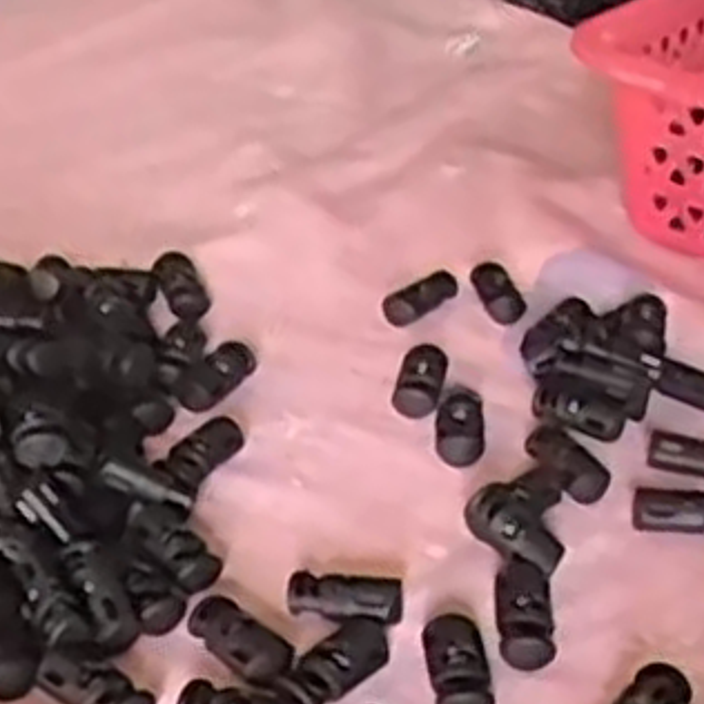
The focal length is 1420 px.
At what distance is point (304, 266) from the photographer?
0.490m

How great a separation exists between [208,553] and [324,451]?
58mm

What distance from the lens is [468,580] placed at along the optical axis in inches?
13.97

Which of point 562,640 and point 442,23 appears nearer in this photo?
point 562,640

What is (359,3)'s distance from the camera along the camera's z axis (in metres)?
0.734

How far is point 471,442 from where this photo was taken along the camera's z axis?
0.399 metres

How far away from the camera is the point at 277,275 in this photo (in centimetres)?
48.4

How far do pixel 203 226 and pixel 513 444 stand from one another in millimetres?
164

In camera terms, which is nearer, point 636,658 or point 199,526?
point 636,658

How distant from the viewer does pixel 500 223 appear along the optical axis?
20.28 inches

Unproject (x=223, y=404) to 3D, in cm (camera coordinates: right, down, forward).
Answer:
(-3.7, 1.6, 42.3)

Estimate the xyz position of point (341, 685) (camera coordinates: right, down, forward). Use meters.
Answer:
(-0.002, 0.075, 0.318)

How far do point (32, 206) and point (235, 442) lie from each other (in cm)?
18.0

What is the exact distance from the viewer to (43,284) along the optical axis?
0.443 m

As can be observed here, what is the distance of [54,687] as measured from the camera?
0.319 meters

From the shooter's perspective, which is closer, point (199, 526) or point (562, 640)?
point (562, 640)

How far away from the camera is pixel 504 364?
446mm

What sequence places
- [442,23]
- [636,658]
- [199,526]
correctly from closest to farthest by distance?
[636,658] < [199,526] < [442,23]

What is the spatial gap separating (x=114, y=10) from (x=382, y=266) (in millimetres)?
274

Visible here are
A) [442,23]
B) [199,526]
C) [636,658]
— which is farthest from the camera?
[442,23]

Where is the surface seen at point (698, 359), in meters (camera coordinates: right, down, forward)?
(0.109, 0.002, 0.437)

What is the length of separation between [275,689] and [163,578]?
0.162 feet

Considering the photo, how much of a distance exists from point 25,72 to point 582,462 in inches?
14.03
